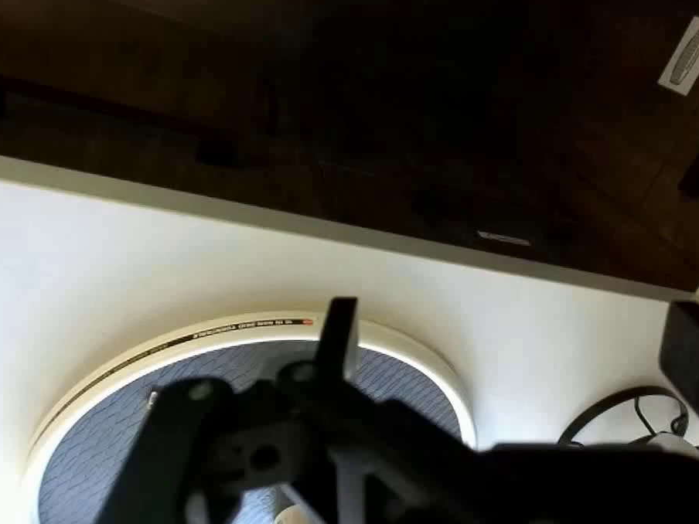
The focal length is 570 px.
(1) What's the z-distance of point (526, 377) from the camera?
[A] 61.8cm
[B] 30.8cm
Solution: A
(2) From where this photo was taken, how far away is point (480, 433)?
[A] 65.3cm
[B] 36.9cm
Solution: A
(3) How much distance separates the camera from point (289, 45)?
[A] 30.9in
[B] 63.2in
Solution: A
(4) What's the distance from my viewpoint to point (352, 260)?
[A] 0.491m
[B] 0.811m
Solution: A
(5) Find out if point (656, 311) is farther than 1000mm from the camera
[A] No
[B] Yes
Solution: A
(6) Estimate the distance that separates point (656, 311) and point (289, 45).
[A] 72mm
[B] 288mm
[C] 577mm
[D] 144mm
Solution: C
